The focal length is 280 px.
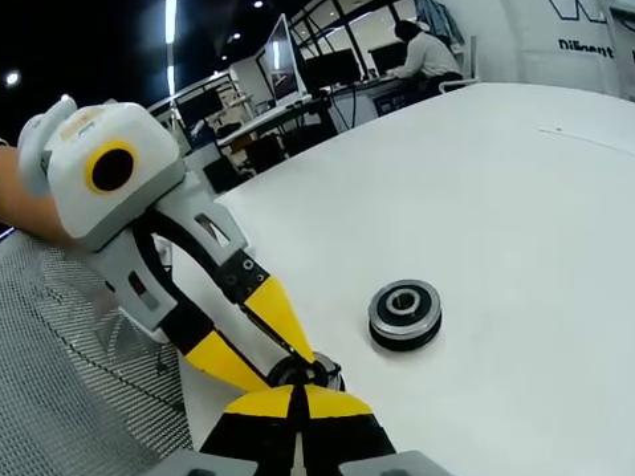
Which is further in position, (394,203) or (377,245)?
(394,203)

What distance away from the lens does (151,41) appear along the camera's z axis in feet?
8.19

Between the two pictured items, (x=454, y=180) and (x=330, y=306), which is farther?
(x=454, y=180)

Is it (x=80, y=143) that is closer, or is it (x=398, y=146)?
(x=80, y=143)

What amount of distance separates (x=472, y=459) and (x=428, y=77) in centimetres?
208.0

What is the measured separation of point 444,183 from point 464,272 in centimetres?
14.7

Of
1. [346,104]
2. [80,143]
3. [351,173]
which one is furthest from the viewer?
[346,104]

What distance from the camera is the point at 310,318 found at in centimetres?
18.8

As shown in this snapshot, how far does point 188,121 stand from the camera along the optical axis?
2932mm

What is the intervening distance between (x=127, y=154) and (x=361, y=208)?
0.24 metres

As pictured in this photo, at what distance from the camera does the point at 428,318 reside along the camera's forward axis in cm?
13.3

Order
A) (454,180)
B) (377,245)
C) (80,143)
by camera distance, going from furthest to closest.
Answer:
(454,180)
(377,245)
(80,143)

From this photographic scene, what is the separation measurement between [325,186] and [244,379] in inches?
12.70

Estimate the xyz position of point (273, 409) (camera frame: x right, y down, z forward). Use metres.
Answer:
(-0.013, 0.055, 0.078)

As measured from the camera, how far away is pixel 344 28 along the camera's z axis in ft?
10.60

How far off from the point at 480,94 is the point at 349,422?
2.930 ft

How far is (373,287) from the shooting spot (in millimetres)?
194

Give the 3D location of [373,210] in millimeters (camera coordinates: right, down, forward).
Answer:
(59, -29, 291)

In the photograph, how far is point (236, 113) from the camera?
12.278ft

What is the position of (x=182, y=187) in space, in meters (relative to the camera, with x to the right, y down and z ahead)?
(-0.078, -0.031, 0.149)

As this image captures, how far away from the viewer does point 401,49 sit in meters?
2.39

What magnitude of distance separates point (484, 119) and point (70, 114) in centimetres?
59.6

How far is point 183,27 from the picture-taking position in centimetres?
254.6
